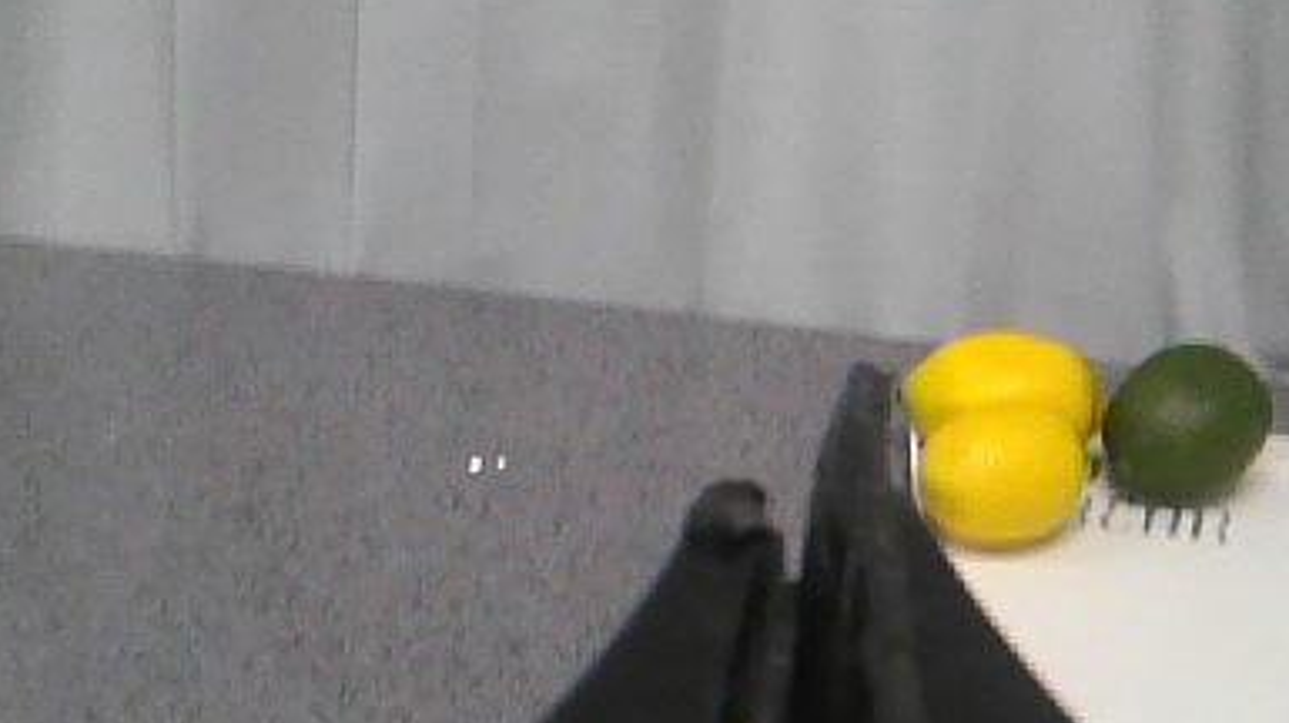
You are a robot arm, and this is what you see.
If the green fruit at <1190, 420> started tipping sideways toward the yellow lemon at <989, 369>, which side of the green fruit at <1190, 420>, left or right as the camera sees it, would need a brace? left
Would the left-right distance between the green fruit at <1190, 420> and the yellow lemon start shrinking if the green fruit at <1190, 420> rolled toward the left of the picture? yes
